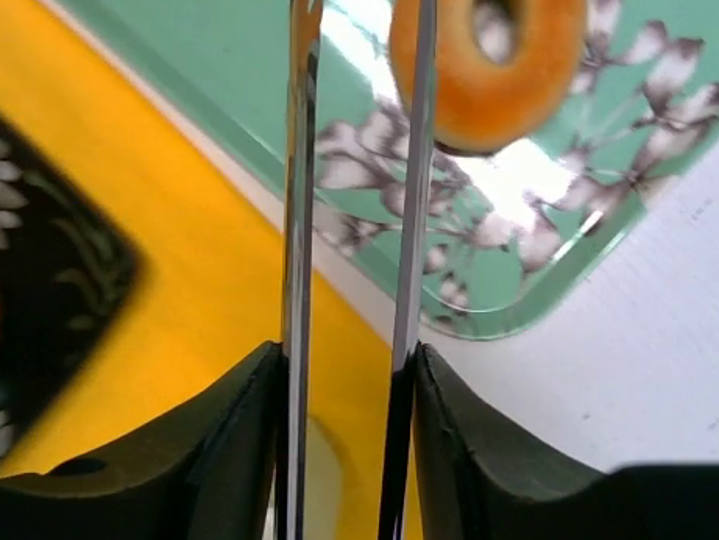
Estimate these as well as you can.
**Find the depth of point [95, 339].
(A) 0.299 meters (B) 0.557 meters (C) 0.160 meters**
A

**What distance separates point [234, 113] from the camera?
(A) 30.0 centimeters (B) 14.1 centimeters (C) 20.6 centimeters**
A

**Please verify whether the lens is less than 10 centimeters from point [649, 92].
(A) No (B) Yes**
A

